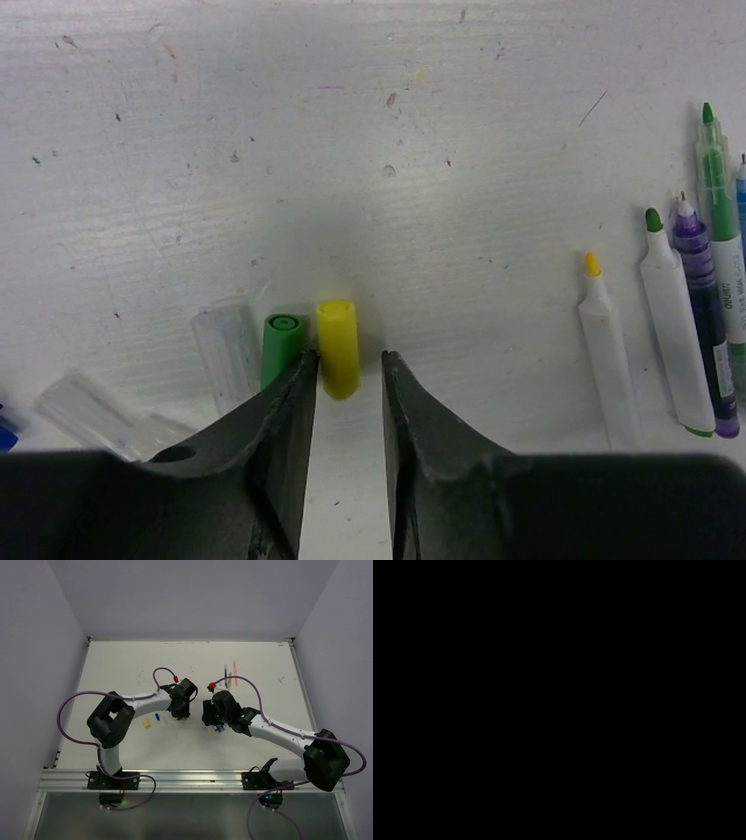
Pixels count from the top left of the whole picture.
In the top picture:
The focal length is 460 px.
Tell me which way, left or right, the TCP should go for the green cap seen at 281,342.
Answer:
left
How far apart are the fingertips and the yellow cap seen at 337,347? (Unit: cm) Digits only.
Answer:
1
